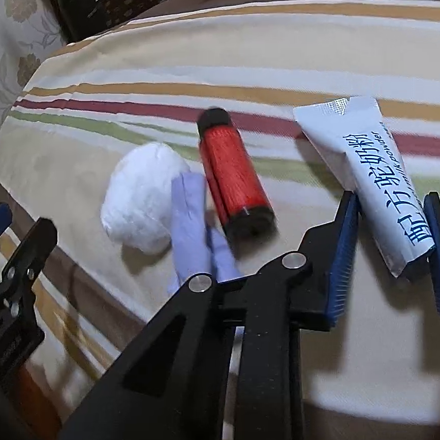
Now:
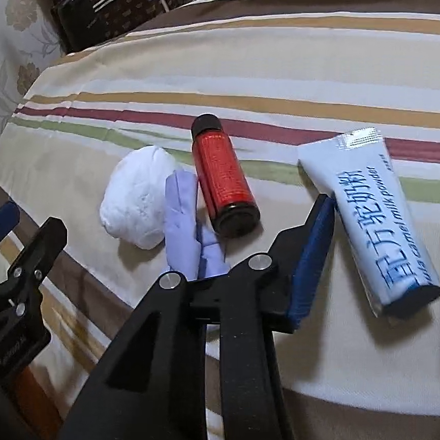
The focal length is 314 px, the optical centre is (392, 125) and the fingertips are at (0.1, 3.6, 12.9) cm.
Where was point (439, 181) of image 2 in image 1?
out of view
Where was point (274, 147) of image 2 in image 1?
[287, 142]
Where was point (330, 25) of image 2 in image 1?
[345, 12]
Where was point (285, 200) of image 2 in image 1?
[302, 201]
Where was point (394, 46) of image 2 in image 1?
[413, 35]
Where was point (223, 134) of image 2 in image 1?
[233, 130]
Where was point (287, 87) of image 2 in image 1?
[300, 78]
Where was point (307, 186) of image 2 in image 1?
[327, 186]
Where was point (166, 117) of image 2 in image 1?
[170, 109]
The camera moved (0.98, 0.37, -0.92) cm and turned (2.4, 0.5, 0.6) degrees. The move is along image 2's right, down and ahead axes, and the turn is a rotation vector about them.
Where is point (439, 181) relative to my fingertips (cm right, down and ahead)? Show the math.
Match in image 1: out of view, so can't triangulate
Depth ≈ 14.2 cm
Right of the camera = (x − centre x) × depth ÷ focal length = (439 − 392) × 14.2 ÷ 314 = 2.1 cm
Down from the camera = (y − centre y) × depth ÷ focal length = (181 − 125) × 14.2 ÷ 314 = 2.5 cm
Offset = (right, down, depth) − fingertips = (2.1, 2.5, 14.2) − (0.1, 3.6, 12.9) = (2.0, -1.1, 1.3) cm
Would the fingertips close on that exact spot? no
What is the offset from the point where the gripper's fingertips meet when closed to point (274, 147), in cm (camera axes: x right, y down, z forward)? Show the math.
Match in image 1: (287, 142)
Lens distortion: too large to triangulate
Depth ≈ 15.9 cm
Right of the camera ≈ -6.3 cm
Down from the camera ≈ 1.1 cm
Offset = (right, down, depth) − fingertips = (-6.3, 1.1, 15.9) − (0.1, 3.6, 12.9) = (-6.4, -2.5, 3.0) cm
Would the fingertips close on that exact spot? no
